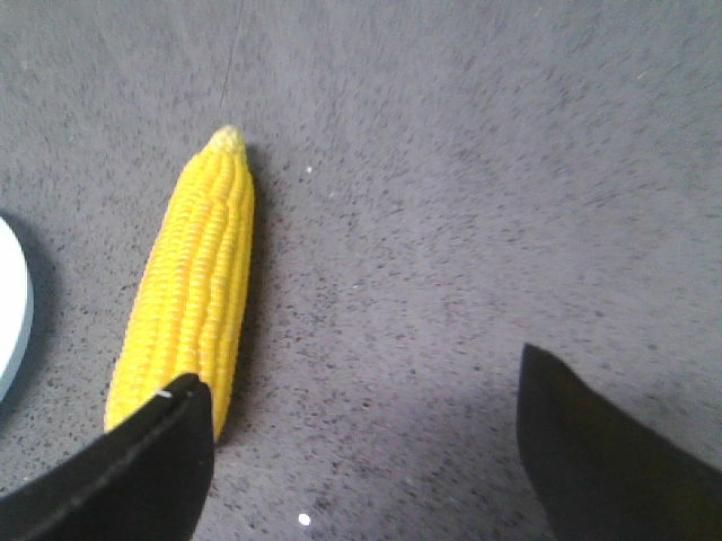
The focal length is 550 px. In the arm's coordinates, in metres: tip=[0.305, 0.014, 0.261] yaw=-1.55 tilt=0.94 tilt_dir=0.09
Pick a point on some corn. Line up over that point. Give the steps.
Corn: pixel (186, 316)
Spot straight below the gripper: (407, 517)
Offset right in the picture ≈ -0.088 m
Offset up in the picture ≈ 0.076 m
Picture right, in the arm's axes = (cos(yaw), sin(yaw)) = (cos(-1.55), sin(-1.55)) = (0.021, -1.000)
Picture up, in the arm's axes = (-sin(yaw), cos(yaw)) = (1.000, 0.021)
Move = offset right * picture right + offset up * picture up = -0.088 * (0.021, -1.000) + 0.076 * (1.000, 0.021) = (0.074, 0.090) m
New position = tip + move = (0.305, 0.014) + (0.074, 0.090) = (0.379, 0.104) m
Length of the move = sqrt(0.074^2 + 0.090^2) = 0.117 m
Lined up to begin with (within 0.02 m)? 0.117 >= 0.02, so no
